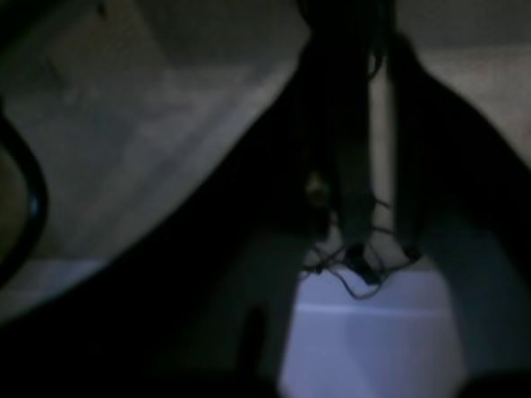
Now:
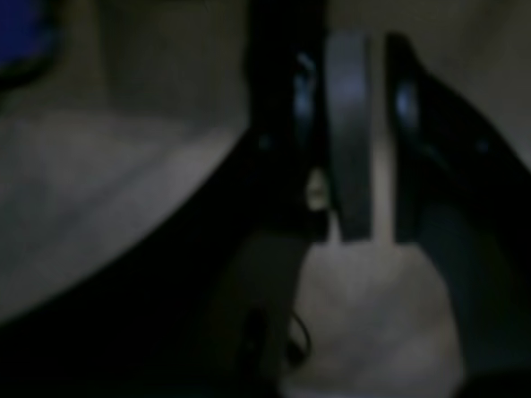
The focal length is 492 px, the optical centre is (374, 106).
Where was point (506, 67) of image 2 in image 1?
out of view
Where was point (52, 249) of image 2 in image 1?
[163, 192]
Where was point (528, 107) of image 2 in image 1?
out of view
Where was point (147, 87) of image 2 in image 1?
[198, 34]
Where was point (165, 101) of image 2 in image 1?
[221, 46]
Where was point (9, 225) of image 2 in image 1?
[117, 178]
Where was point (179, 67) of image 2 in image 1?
[225, 7]
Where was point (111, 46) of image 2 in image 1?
out of view
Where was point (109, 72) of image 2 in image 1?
[153, 25]
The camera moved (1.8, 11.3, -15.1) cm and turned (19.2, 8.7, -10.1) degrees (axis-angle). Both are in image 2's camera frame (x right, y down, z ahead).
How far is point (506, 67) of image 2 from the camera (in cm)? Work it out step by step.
Match in image 1: out of view, so can't triangulate
Estimated depth ≈ 80.6 cm
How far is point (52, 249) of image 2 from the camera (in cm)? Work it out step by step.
Match in image 1: (163, 192)
Lens distortion: small
Corrected for the turn = (163, 192) rotated by (-19.2, -8.7, 10.1) degrees = (4, 340)
Shift in y = 340 − 249 = 91 px
Pixels from centre = 340 − 106 = 234 px
Depth = (focal length × move down − pixels from centre × move ahead) ÷ shift = (492 × 11.3 − 234 × (-15.1)) ÷ 91 = (5559.6 − (-3533.4)) ÷ 91 = 9093 ÷ 91 = 99.9 cm
